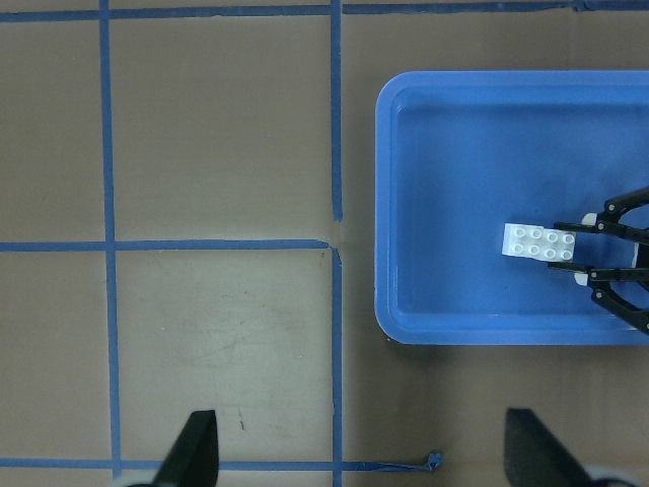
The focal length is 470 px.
- the white block approach-axis distance ahead of gripper: 31.3cm.
- fingertip line-up move for the white block: Right by 19.4cm, up by 2.5cm.
